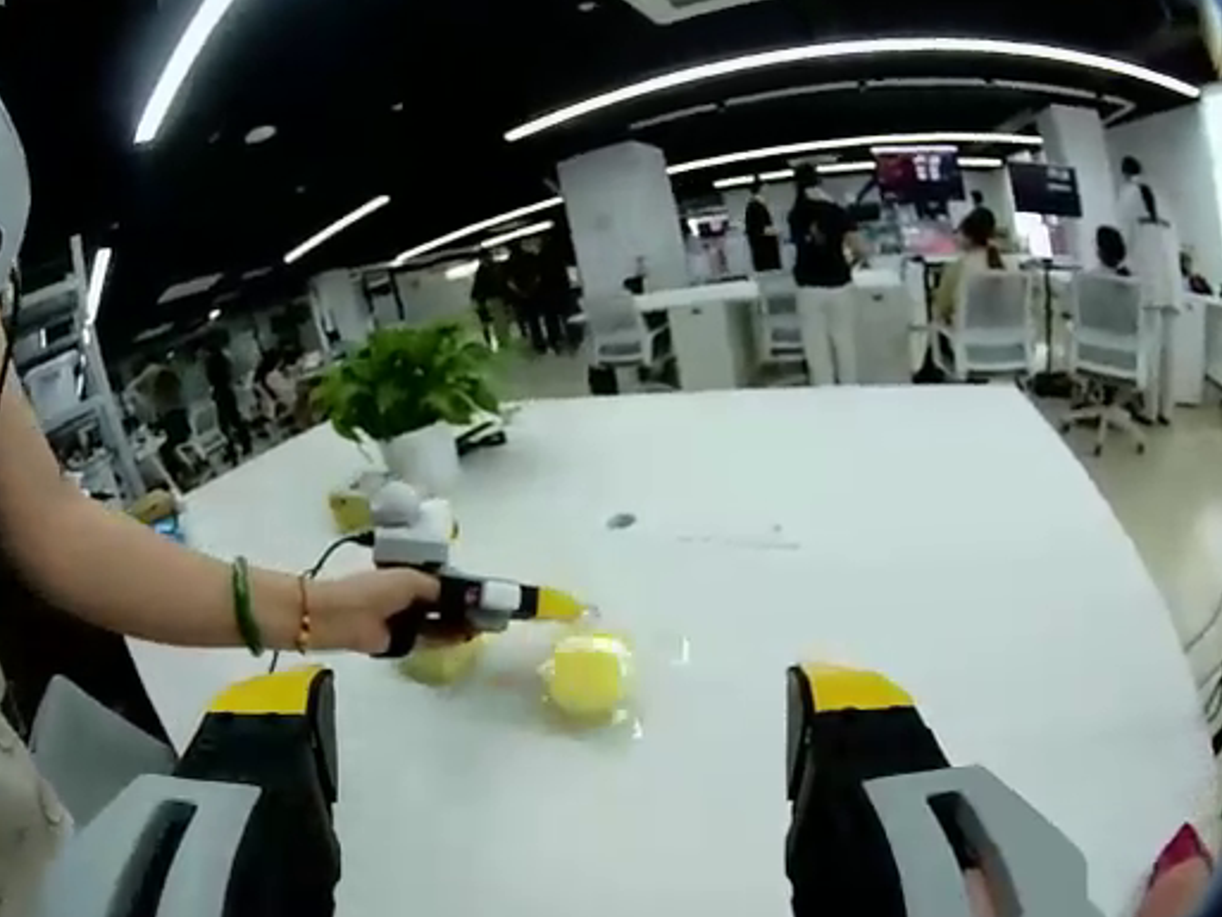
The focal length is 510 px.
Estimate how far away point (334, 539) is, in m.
0.837
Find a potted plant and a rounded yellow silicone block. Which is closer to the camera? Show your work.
Potted plant: at (415, 384), depth ≈ 86.1 cm
Rounded yellow silicone block: at (429, 665), depth ≈ 45.0 cm
Depths: 45.0 < 86.1
Answer: rounded yellow silicone block
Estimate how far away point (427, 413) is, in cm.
89.0
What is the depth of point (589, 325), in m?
3.756
